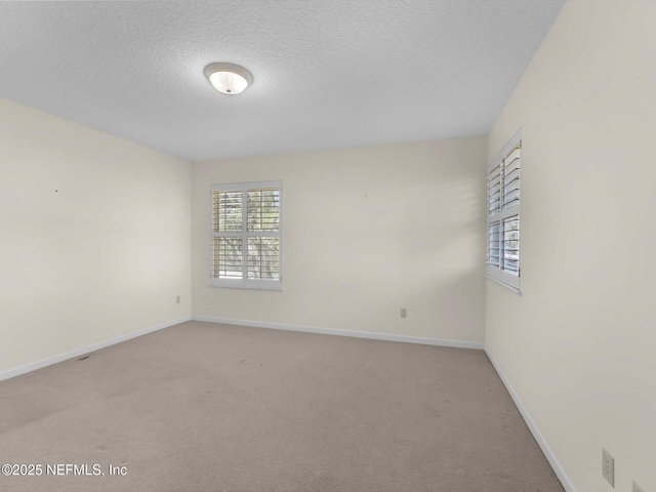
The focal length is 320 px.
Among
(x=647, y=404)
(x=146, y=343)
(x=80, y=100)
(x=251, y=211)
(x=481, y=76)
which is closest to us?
(x=647, y=404)

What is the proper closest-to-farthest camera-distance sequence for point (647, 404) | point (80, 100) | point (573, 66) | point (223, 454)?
point (647, 404) → point (573, 66) → point (223, 454) → point (80, 100)

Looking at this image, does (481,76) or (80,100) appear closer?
(481,76)

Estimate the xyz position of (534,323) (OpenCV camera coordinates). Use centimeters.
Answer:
(134, 50, 208)

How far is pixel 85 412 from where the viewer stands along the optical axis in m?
2.33

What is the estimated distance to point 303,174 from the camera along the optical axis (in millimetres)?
4477

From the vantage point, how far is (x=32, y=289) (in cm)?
308

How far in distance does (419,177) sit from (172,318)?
13.2 feet

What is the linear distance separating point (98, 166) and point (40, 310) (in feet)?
5.41

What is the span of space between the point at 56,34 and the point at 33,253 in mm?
2142

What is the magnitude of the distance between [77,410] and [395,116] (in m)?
3.62

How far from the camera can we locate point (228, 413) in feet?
7.66

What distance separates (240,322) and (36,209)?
107 inches

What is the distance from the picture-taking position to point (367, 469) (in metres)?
1.76

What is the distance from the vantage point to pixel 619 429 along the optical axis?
1202mm

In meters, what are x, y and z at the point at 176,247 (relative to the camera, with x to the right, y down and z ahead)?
(-2.27, 0.02, 4.83)

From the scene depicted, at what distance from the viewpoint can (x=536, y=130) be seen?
2094 millimetres

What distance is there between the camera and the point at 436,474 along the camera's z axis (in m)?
1.74

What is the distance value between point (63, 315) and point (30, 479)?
2104 mm

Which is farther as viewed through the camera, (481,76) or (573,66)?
(481,76)

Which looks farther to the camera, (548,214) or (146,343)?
(146,343)

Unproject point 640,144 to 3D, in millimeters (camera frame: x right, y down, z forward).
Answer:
(1072, -350, 1104)

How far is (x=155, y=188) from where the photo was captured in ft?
14.6
